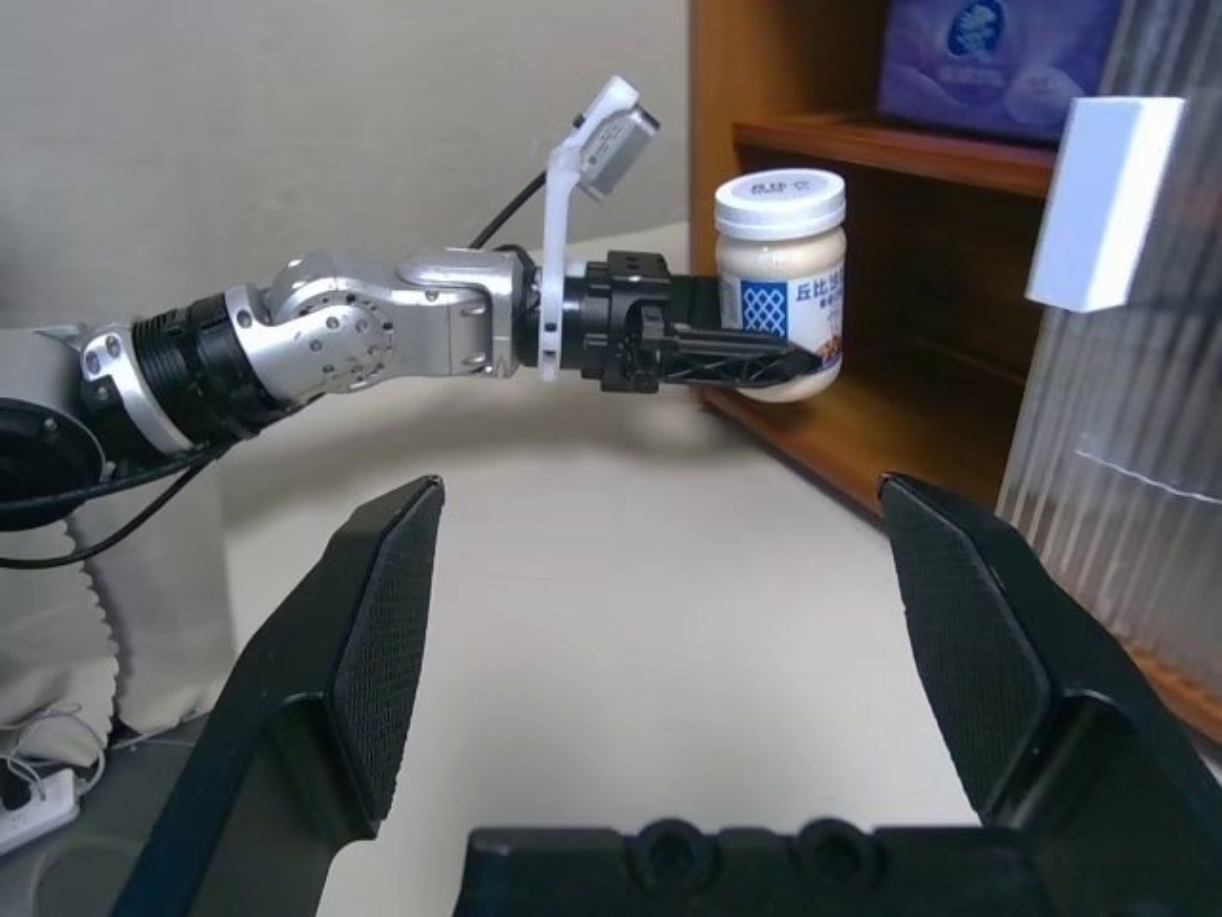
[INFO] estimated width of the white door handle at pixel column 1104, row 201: 1.1 inches
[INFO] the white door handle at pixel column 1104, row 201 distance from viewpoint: 7.9 inches
